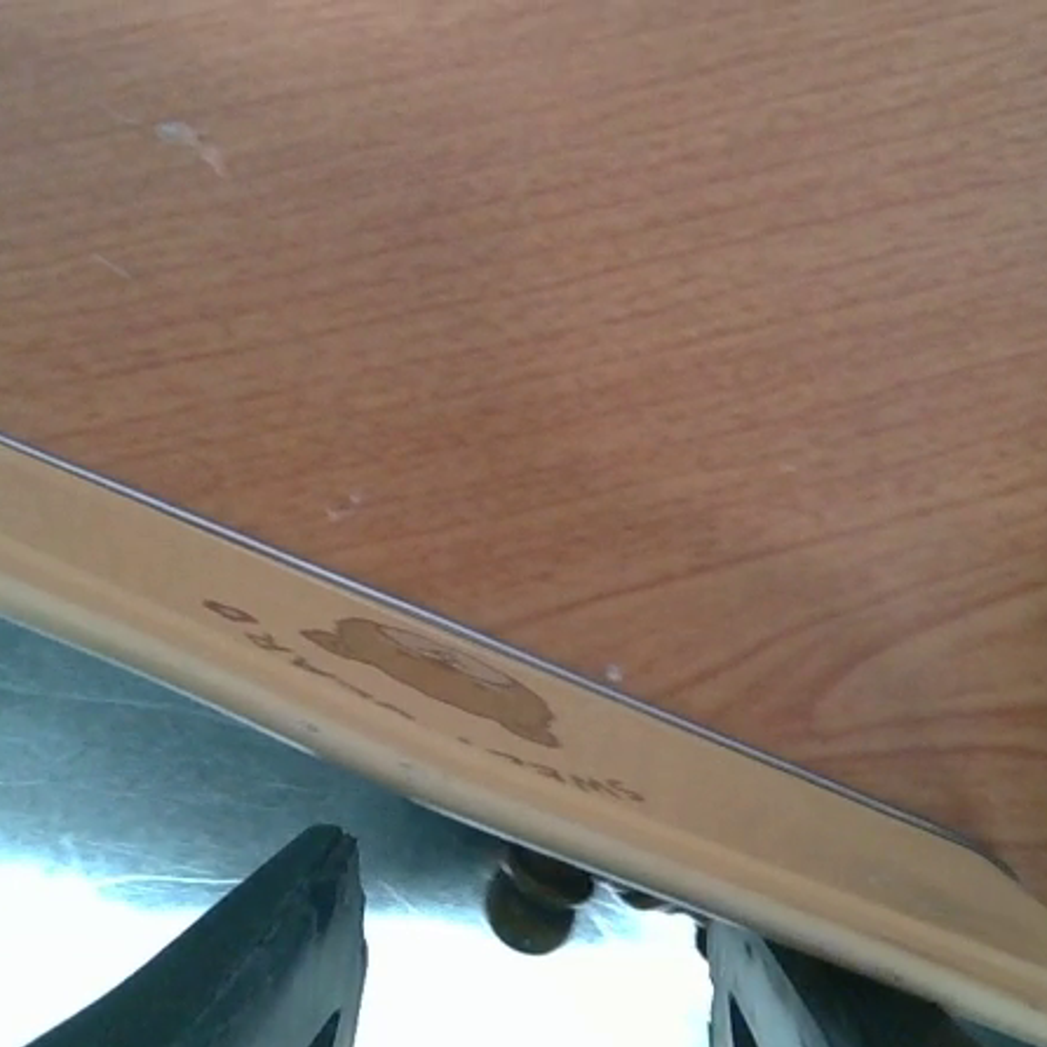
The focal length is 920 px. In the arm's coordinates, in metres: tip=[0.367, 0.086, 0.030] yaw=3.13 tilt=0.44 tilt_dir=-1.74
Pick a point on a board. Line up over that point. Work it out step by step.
Board: at (440, 714)
Spot straight below the gripper: (541, 816)
Offset right in the picture ≈ -0.009 m
Offset up in the picture ≈ 0.022 m
Picture right, in the arm's axes = (cos(yaw), sin(yaw)) = (cos(3.13), sin(3.13)) = (-1.000, 0.012)
Picture up, in the arm's axes = (-sin(yaw), cos(yaw)) = (-0.012, -1.000)
Move = offset right × picture right + offset up × picture up = -0.009 × (-1.000, 0.012) + 0.022 × (-0.012, -1.000) = (0.009, -0.022) m
Target = tip + move = (0.367, 0.086) + (0.009, -0.022) = (0.376, 0.064) m
Distance to move = √(0.009² + (-0.022)²) = 0.024 m
Lined up already (within 0.02 m)? 0.024 ≥ 0.02, so no
